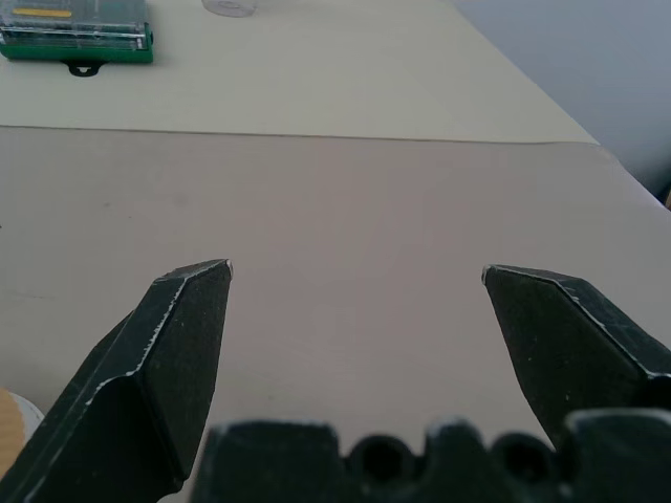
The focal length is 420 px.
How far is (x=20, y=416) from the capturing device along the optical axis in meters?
0.127

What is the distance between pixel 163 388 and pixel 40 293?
0.530 feet

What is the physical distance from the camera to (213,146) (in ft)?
0.945

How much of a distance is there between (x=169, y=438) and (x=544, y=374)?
6.6cm

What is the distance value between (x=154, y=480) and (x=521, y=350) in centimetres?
7.2

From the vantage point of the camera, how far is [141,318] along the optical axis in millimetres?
65

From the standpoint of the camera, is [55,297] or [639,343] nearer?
[639,343]

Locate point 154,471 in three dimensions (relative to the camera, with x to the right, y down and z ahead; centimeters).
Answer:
(-2.7, 3.4, 6.3)

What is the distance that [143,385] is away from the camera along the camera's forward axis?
0.057 meters

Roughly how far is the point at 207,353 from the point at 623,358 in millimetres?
69

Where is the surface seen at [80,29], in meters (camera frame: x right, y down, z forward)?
(-0.197, -0.173, 0.328)

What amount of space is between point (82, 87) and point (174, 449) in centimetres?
33.6

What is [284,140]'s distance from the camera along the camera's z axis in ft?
1.012

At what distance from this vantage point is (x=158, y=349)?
2.39 inches

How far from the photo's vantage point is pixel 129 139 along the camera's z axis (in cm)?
27.7

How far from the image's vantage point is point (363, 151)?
0.316 meters

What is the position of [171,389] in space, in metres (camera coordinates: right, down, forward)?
(-0.024, 0.022, 0.064)

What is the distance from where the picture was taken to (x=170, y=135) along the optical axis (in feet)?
0.944

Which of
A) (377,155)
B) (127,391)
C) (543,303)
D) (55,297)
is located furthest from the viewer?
(377,155)

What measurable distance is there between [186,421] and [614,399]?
66 millimetres

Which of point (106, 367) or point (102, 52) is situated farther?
point (102, 52)

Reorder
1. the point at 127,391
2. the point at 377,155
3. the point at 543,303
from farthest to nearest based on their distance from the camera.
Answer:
1. the point at 377,155
2. the point at 543,303
3. the point at 127,391

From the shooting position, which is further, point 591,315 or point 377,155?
point 377,155
